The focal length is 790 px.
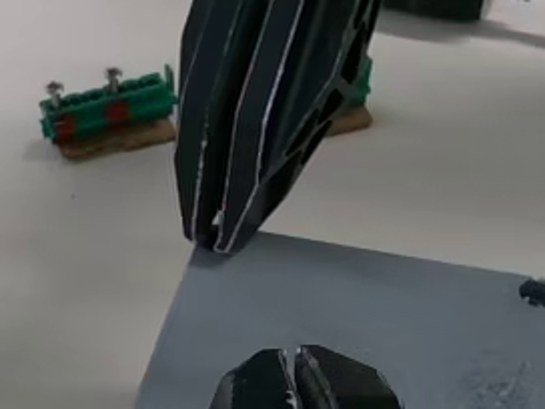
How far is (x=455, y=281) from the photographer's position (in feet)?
0.51

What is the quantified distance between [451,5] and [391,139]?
3.27 inches

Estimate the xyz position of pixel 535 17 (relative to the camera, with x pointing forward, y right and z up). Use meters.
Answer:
(0.362, 0.113, 0.080)

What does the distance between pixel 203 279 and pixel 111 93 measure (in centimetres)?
14.4

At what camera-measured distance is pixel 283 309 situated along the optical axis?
0.15 metres

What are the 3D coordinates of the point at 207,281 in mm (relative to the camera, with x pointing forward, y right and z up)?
(150, -13, -15)

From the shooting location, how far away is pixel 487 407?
136 millimetres

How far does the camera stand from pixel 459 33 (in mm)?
349

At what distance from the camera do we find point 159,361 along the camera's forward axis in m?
0.14

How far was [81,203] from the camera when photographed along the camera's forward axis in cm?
25.9

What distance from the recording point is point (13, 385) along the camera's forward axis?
20.4 cm

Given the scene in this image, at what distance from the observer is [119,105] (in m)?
0.28

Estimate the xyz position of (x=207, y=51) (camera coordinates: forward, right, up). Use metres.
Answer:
(0.154, -0.013, 0.029)

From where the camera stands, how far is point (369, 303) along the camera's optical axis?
0.15 m
